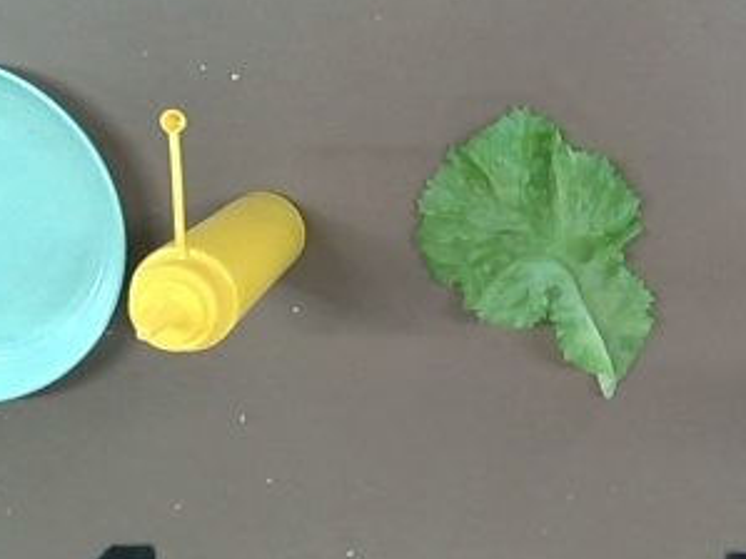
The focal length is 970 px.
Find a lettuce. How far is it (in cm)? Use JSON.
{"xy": [537, 243], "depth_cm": 54.3}
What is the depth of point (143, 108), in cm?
53.9
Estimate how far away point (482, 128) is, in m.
0.540
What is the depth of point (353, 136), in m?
0.541
